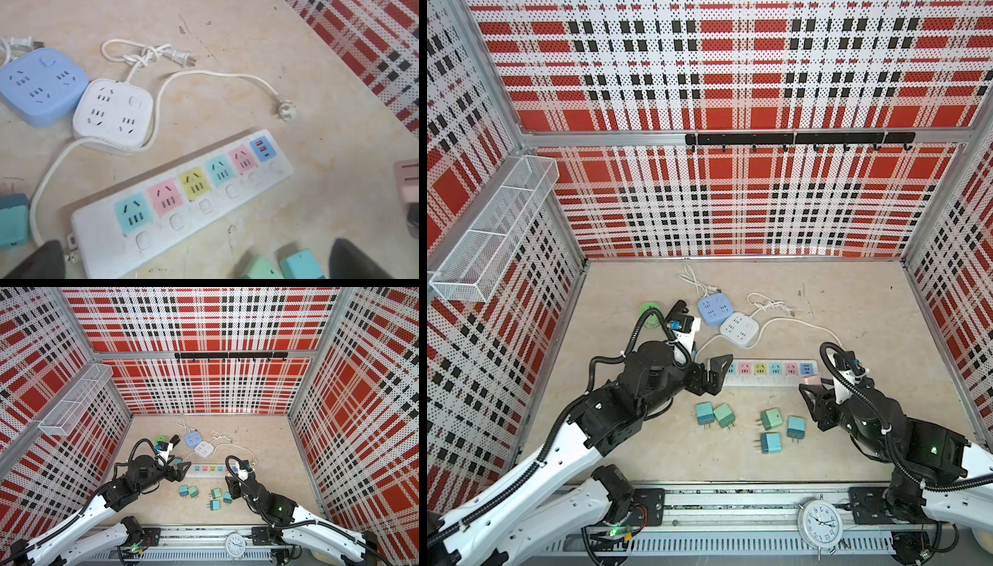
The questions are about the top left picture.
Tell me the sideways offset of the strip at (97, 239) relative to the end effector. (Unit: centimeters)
left 10.2
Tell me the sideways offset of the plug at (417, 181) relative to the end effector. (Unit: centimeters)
right 17.0
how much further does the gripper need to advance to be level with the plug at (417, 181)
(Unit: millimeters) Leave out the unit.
96
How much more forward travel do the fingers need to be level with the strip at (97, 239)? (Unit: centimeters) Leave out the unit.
13.4
